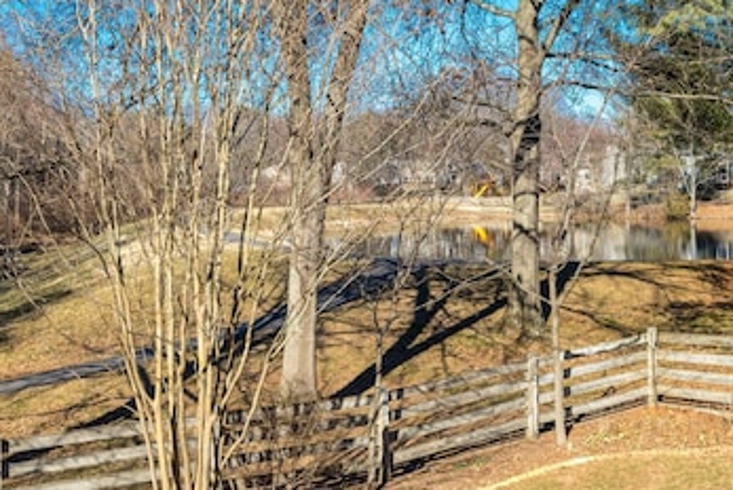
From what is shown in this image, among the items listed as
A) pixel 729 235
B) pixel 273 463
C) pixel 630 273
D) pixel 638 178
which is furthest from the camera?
pixel 729 235

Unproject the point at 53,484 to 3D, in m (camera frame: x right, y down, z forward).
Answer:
(-2.67, 2.05, 8.05)

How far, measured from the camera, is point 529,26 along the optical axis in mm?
15946

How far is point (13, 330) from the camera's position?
2099 cm

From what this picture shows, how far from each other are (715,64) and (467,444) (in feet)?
27.1

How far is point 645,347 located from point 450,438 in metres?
3.76

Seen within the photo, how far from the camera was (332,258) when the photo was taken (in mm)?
7885

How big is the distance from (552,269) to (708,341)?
2.44m

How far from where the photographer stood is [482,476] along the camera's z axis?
9235 millimetres

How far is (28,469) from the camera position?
25.6ft

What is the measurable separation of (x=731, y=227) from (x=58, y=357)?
142ft

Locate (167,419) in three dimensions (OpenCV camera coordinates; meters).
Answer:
(-1.52, 1.33, 7.10)

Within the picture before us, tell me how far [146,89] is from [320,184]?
190 cm

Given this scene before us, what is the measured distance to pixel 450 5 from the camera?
1430 cm

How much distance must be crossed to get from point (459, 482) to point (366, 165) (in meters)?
3.38

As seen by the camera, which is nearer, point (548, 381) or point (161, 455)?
point (161, 455)

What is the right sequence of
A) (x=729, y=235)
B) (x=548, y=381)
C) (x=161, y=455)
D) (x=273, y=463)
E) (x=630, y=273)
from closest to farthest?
(x=161, y=455) < (x=273, y=463) < (x=548, y=381) < (x=630, y=273) < (x=729, y=235)

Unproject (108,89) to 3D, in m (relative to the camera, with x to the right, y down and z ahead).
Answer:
(-1.90, -1.16, 6.69)

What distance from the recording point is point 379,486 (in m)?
9.21

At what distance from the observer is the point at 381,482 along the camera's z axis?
30.3ft

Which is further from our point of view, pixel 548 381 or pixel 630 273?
pixel 630 273

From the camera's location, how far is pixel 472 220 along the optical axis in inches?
1900

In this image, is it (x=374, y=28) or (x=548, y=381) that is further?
(x=548, y=381)
